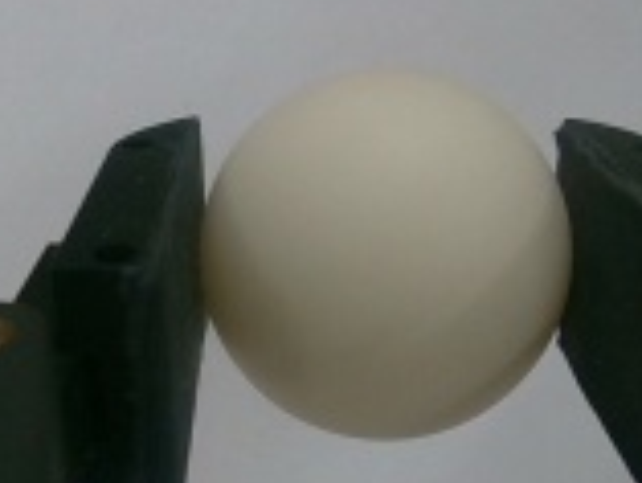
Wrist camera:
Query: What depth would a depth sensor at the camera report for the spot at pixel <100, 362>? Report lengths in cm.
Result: Around 8.2 centimetres
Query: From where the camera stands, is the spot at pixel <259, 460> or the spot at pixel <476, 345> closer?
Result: The spot at pixel <476, 345>
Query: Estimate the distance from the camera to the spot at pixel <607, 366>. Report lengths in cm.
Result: Around 9.8 centimetres
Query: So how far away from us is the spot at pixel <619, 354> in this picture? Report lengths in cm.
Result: Around 9.5 centimetres
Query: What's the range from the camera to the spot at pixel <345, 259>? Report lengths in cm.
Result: Around 9.6 centimetres
